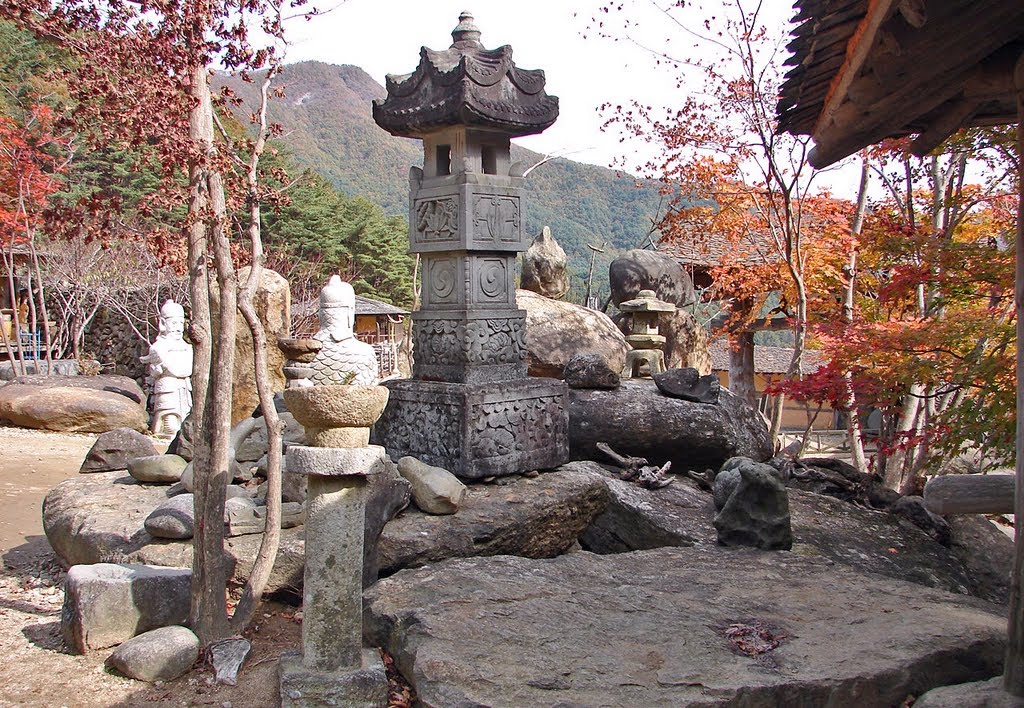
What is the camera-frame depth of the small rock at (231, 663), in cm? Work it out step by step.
Opposite edges: (230, 637), (229, 685)
True size across the line of sight: about 25.2 cm
Apparent size = sqrt((230 - 229)^2 + (685 - 637)^2) = 48 px
Focal length: about 810 px
Depth = focal length * true size / apparent size = 810 * 25.2 / 48 = 425.2 cm
